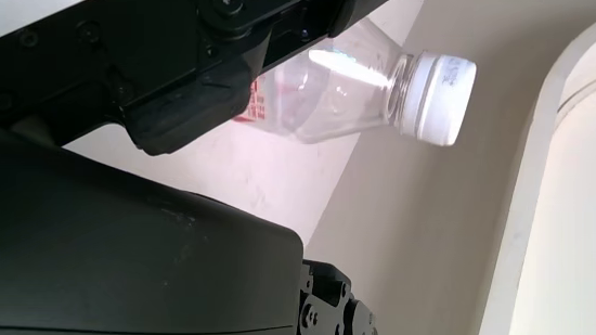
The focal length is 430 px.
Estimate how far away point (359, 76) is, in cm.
15.1
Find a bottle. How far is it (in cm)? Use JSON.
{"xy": [355, 82], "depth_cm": 15.2}
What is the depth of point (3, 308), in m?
0.049
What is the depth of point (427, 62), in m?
0.147
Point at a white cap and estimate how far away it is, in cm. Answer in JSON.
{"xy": [442, 80], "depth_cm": 14.2}
